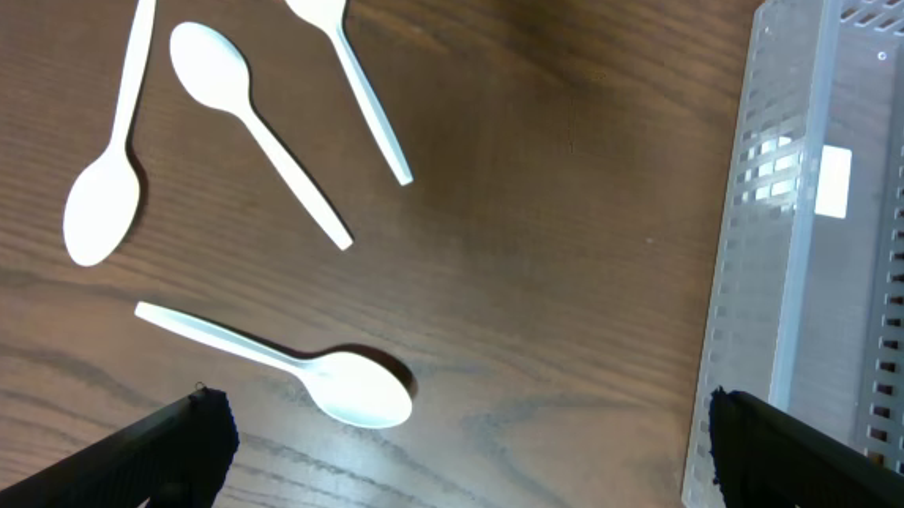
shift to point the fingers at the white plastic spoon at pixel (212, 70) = left by 149 mm and up by 29 mm
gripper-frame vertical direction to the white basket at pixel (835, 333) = down
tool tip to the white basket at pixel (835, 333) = 320 mm
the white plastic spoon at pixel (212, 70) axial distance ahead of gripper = 241 mm
